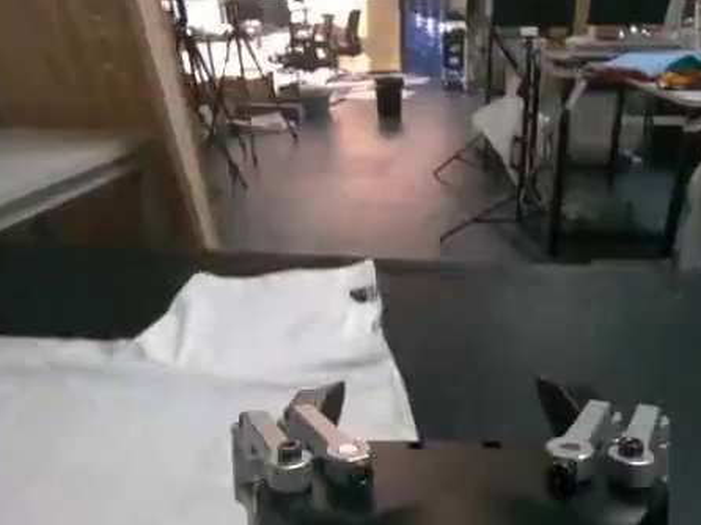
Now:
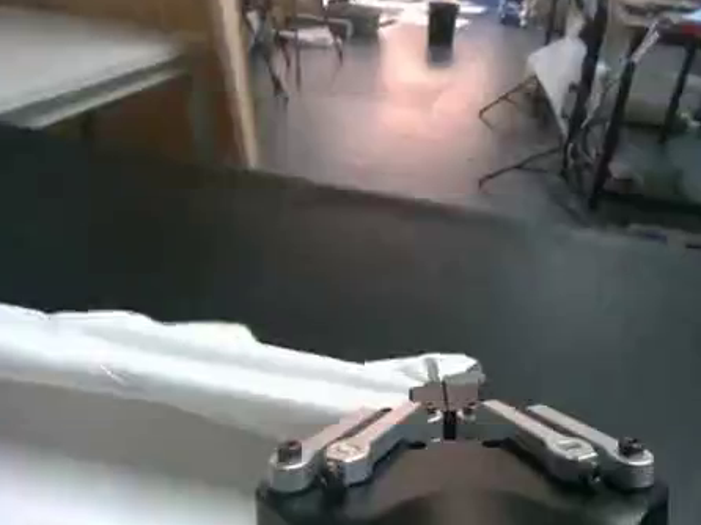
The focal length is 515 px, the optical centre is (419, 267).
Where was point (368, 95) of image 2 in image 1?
[325, 170]
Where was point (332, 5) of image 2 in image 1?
[283, 92]
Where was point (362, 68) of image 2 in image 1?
[316, 146]
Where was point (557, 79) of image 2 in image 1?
[501, 134]
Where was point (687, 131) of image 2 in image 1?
[632, 167]
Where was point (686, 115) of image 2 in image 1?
[628, 153]
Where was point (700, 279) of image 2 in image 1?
[635, 297]
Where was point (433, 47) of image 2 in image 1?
[382, 120]
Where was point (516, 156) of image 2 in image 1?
[473, 209]
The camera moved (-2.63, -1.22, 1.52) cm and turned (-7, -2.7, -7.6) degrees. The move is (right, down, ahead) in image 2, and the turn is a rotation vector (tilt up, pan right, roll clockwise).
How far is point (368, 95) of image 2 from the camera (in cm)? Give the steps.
In image 1: (325, 170)
Lens distortion: small
With the camera's turn undone = (325, 170) rotated by (7, 2.7, 7.6) degrees = (365, 94)
Parallax in x = 365 - 368 = -3 px, too small to triangulate
Depth by eye ~ 351.1 cm
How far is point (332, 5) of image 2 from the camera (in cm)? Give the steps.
In image 1: (283, 92)
Lens distortion: small
With the camera's turn undone = (283, 92) rotated by (7, 2.7, 7.6) degrees = (332, 5)
Parallax in x = 332 - 332 = 0 px, too small to triangulate
Depth by eye ~ 490.0 cm
